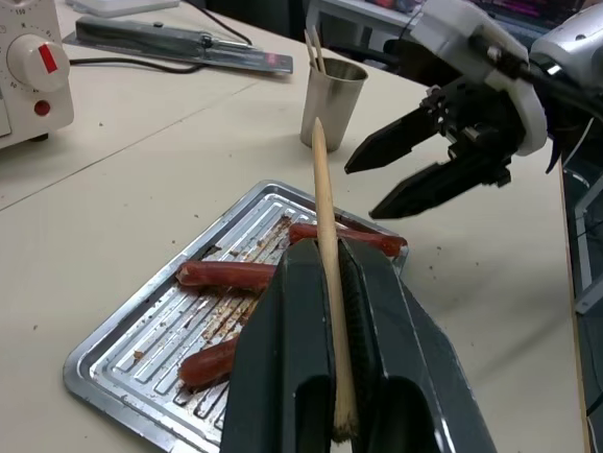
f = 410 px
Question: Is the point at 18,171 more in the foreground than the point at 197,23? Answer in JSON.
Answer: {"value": true}

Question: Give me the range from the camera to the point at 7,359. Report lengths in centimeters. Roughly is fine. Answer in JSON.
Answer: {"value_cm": 22}

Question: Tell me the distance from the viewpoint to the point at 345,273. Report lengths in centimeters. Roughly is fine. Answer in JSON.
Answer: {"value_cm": 8}

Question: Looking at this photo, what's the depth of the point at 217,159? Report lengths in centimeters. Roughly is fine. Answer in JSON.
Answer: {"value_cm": 41}

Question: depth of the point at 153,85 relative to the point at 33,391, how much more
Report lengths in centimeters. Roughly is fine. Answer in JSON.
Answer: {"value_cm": 31}

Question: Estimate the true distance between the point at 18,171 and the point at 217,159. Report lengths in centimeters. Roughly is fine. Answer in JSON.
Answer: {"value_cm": 17}

